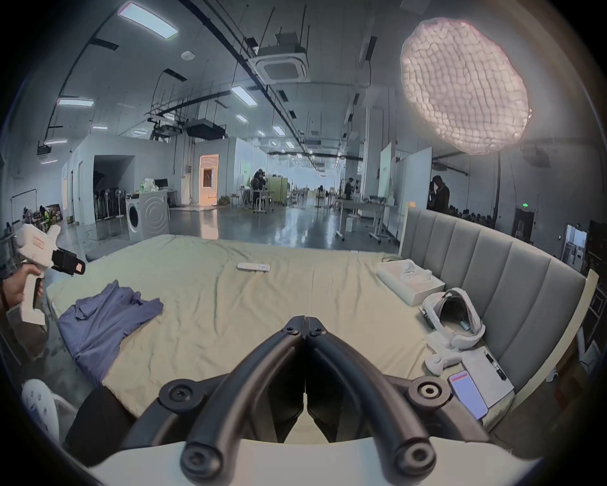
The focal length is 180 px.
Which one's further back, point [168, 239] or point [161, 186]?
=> Point [161, 186].
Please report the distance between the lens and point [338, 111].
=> Roughly 20.5 feet.
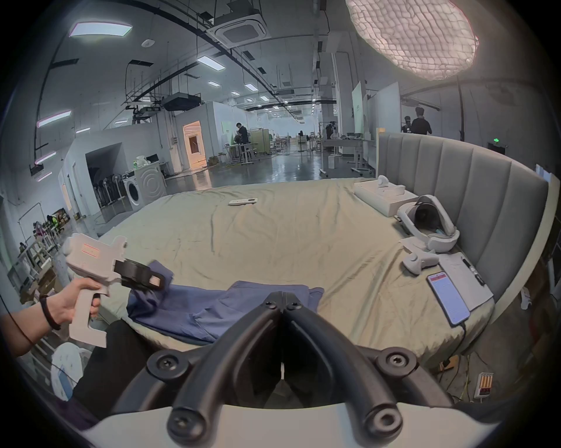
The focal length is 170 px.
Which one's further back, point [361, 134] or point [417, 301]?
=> Point [361, 134].
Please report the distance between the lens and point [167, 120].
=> Roughly 17.7 feet.
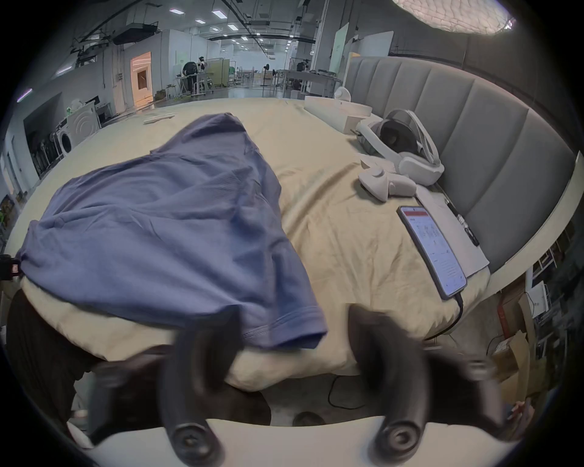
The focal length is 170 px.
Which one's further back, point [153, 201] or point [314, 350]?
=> Point [153, 201].
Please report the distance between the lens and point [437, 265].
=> Roughly 0.6 feet.
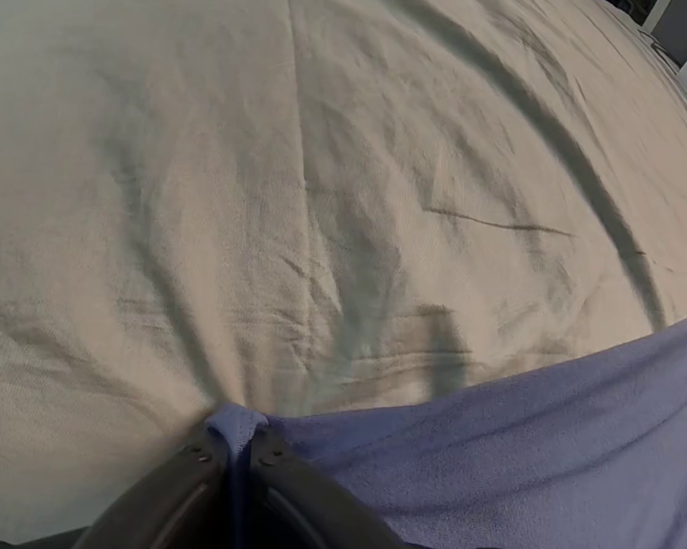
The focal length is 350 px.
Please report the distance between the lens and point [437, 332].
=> Roughly 0.4 feet.
